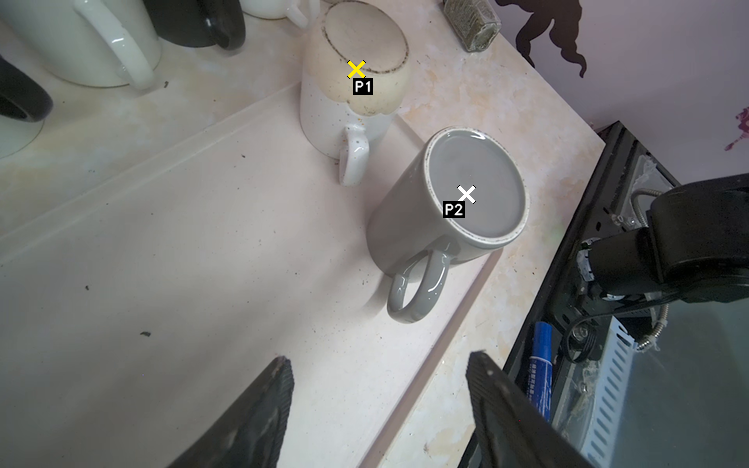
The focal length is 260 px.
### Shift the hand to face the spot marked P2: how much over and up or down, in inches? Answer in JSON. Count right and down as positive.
{"right_in": 2.1, "down_in": -1.3}

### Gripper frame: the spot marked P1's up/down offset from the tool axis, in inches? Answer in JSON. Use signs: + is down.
{"down_in": -3.8}

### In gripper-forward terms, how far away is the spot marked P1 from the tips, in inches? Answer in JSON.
{"result_in": 5.8}

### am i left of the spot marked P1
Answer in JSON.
{"result": false}

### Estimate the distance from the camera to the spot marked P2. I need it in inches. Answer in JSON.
{"result_in": 6.0}

